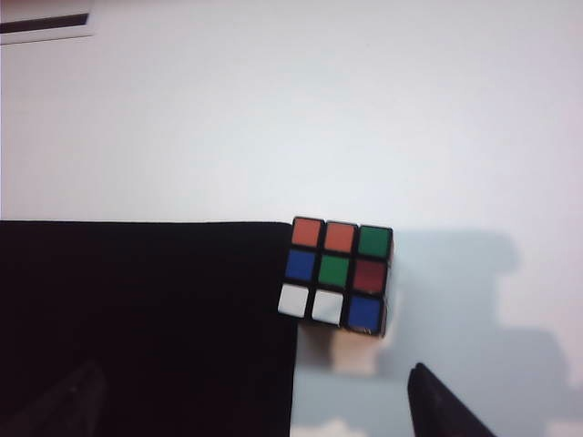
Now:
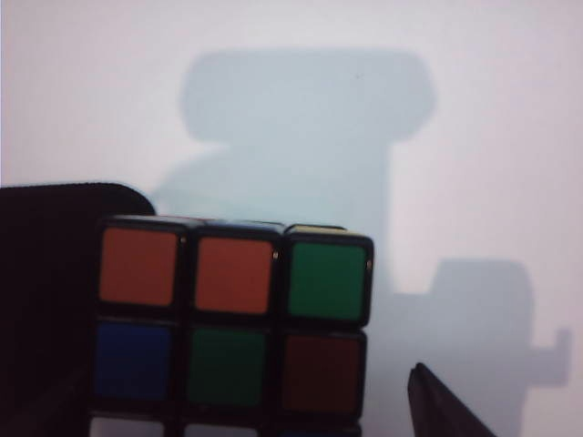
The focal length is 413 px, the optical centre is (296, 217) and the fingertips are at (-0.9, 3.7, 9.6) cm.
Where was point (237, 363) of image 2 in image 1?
[337, 269]
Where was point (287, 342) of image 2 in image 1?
[356, 263]
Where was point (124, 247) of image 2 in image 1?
[302, 225]
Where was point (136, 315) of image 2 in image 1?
[303, 249]
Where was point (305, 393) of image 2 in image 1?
[362, 283]
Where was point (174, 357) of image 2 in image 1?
[315, 265]
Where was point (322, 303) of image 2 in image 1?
[371, 250]
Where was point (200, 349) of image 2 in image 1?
[324, 263]
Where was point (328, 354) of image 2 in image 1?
[372, 269]
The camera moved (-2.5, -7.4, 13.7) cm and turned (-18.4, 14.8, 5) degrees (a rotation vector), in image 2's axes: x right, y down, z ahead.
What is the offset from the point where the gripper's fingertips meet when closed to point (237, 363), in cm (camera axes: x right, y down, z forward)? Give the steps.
Match in image 1: (337, 269)
Lens distortion: small
With the camera's turn undone = (337, 269) rotated by (18.4, -14.8, -5) degrees = (227, 135)
Shift in y = 135 - 363 = -228 px
Pixels from centre = 135 - 217 = -82 px
Depth = (focal length * move down - pixels from centre * move ahead) / shift = (413 * (-7.4) - (-82) * 13.7) / (-228) = (-3056.2 - (-1123.4)) / (-228) = -1932.8 / (-228) = 8.5 cm
Right of the camera = (x - centre x) * depth / focal length = (237 - 296) * 8.5 / 413 = -1.2 cm
Down from the camera = (y - centre y) * depth / focal length = (363 - 217) * 8.5 / 413 = 3.0 cm
From the fingertips = (right, down, depth) - fingertips = (-1.2, 3.0, 8.5) - (-0.9, 3.7, 9.6) = (-0.3, -0.7, -1.1) cm
Between the fingers? maybe
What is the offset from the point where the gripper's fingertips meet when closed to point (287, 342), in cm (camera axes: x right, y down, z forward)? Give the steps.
Match in image 1: (356, 263)
Lens distortion: small
With the camera's turn undone = (356, 263) rotated by (18.4, -14.8, -5) degrees = (246, 128)
Shift in y = 128 - 342 = -214 px
Pixels from centre = 128 - 217 = -89 px
Depth = (focal length * move down - pixels from centre * move ahead) / shift = (413 * (-7.4) - (-89) * 13.7) / (-214) = (-3056.2 - (-1219.3)) / (-214) = -1836.9 / (-214) = 8.6 cm
Right of the camera = (x - centre x) * depth / focal length = (287 - 296) * 8.6 / 413 = -0.2 cm
Down from the camera = (y - centre y) * depth / focal length = (342 - 217) * 8.6 / 413 = 2.6 cm
From the fingertips = (right, down, depth) - fingertips = (-0.2, 2.6, 8.6) - (-0.9, 3.7, 9.6) = (0.7, -1.1, -1.0) cm
Between the fingers? maybe
